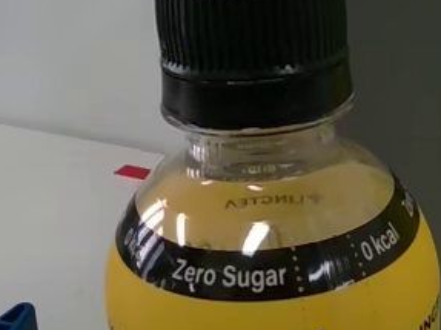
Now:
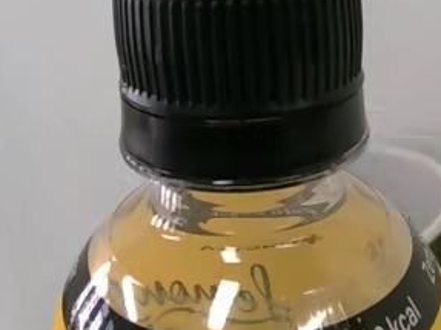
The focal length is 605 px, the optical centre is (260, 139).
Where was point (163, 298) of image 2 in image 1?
moved
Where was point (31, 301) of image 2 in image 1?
[63, 60]
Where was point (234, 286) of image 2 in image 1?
moved
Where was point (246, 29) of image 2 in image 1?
moved
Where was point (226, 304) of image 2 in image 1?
moved
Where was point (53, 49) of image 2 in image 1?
out of view
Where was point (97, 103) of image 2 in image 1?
out of view
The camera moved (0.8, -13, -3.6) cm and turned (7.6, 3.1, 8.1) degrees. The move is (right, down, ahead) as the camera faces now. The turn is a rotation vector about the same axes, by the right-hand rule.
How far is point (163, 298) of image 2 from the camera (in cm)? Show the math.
Match in image 1: it moved, so can't triangulate
Depth ≈ 8.8 cm
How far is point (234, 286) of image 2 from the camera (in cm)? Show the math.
Match in image 1: it moved, so can't triangulate
Depth ≈ 8.7 cm
